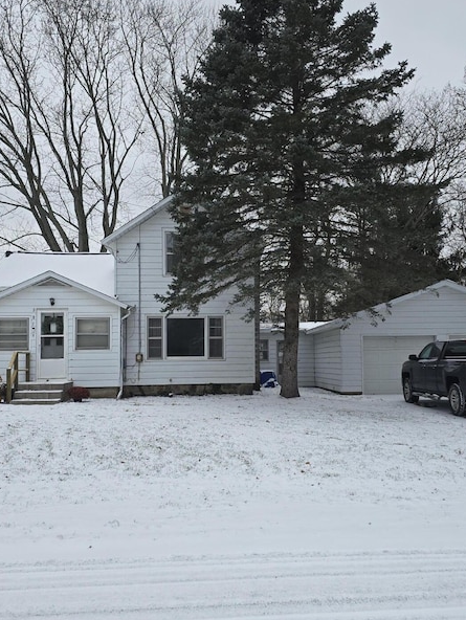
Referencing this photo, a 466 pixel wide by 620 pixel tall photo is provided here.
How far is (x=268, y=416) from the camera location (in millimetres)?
13283

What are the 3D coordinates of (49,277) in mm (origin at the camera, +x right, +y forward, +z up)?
(-5257, 17573, 943)

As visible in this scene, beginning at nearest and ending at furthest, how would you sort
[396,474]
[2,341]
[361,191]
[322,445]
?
[396,474] → [322,445] → [361,191] → [2,341]

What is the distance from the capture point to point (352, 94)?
14.9m

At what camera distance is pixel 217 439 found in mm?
10054

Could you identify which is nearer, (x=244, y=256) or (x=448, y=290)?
(x=244, y=256)

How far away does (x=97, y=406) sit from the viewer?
14.4 m

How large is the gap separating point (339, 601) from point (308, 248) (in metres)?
11.5

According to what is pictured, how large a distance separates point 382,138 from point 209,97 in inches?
179

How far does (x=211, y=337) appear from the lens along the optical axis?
18.9 metres

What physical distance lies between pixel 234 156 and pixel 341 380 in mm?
9132

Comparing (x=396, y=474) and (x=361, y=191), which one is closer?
(x=396, y=474)

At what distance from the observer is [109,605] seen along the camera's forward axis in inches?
170

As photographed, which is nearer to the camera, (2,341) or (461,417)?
(461,417)

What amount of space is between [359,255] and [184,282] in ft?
15.0

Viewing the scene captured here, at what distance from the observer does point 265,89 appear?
48.8 feet

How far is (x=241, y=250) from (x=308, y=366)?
31.7 feet

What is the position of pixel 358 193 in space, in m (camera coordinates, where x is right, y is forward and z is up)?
(2.88, 13.66, 2.67)

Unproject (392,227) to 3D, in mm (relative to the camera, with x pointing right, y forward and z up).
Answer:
(3940, 14725, 2033)

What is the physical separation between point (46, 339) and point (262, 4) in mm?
11215

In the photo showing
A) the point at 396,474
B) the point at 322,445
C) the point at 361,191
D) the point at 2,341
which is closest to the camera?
the point at 396,474

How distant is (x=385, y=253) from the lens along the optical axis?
49.7ft

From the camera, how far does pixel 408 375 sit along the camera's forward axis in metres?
17.4
